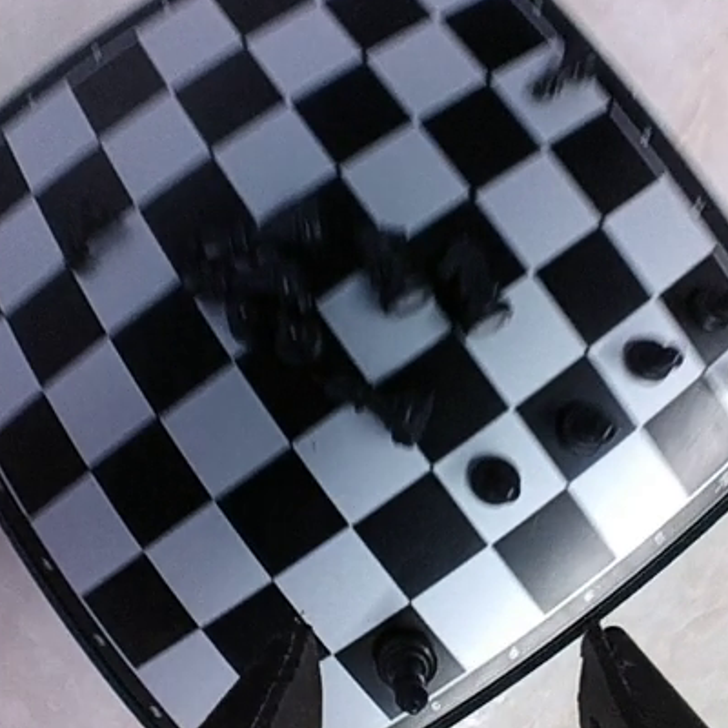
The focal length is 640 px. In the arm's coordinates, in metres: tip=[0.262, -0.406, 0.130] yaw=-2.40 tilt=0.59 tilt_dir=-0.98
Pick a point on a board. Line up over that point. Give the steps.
Board: at (190, 495)
Where the gripper would land: (416, 544)
Gap right in the image ~ -0.073 m
Gap up in the image ~ 0.015 m
Image right, in the arm's axes = (cos(yaw), sin(yaw)) = (cos(-2.40), sin(-2.40)) = (-0.737, -0.675)
Image up, in the arm's axes = (-sin(yaw), cos(yaw)) = (0.675, -0.737)
Move = gap right * image right + gap up * image up = -0.073 * (-0.737, -0.675) + 0.015 * (0.675, -0.737) = (0.064, 0.038) m
New position = tip + move = (0.262, -0.406) + (0.064, 0.038) = (0.326, -0.368) m
Length of the move = sqrt(0.064**2 + 0.038**2) = 0.074 m
Lined up before the move (within 0.02 m)? 0.074 >= 0.02, so no
